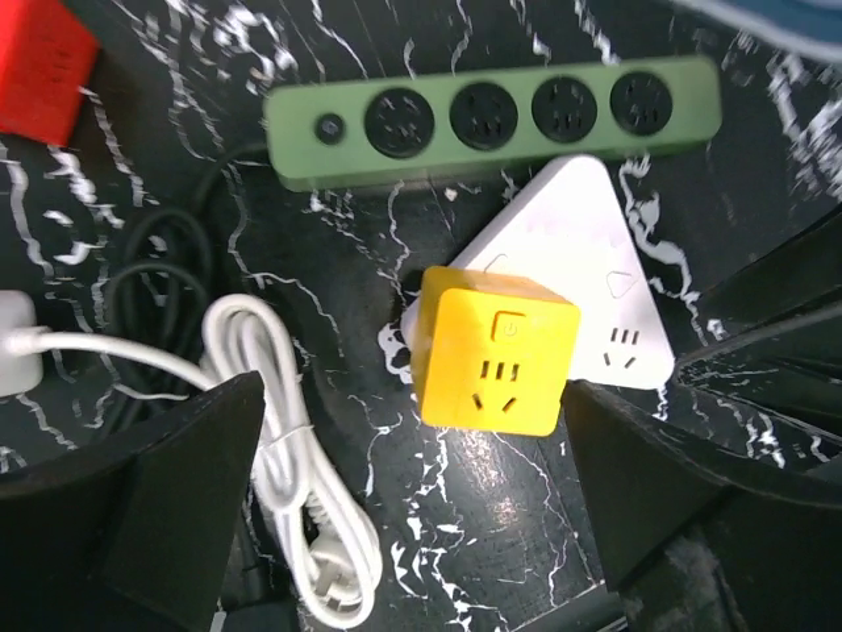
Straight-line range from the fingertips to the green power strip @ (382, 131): 160 millimetres.
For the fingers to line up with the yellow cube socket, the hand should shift 30 millimetres to the right.
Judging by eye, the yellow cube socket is 205 millimetres from the camera.
